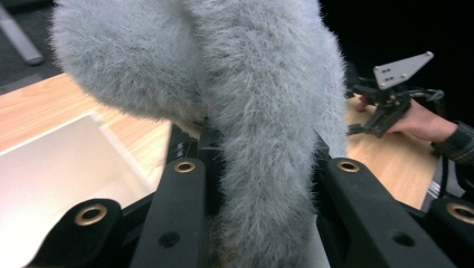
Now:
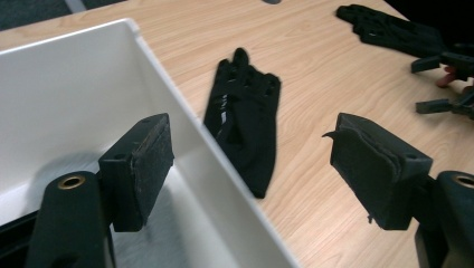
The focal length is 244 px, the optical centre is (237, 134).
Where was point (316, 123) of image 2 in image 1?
hidden
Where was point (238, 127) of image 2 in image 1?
hidden
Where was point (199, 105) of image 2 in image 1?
[159, 154]
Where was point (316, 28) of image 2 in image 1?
hidden
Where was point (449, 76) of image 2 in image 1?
[363, 103]
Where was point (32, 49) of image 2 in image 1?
[18, 149]
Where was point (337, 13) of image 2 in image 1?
hidden
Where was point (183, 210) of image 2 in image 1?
hidden
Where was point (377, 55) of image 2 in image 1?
hidden
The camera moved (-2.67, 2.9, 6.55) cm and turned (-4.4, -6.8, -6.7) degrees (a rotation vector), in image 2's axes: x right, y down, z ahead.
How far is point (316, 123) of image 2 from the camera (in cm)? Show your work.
Match in image 1: hidden, so can't triangulate
Estimated depth ≈ 34.5 cm
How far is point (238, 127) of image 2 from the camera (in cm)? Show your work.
Match in image 1: hidden, so can't triangulate
Estimated depth ≈ 30.0 cm
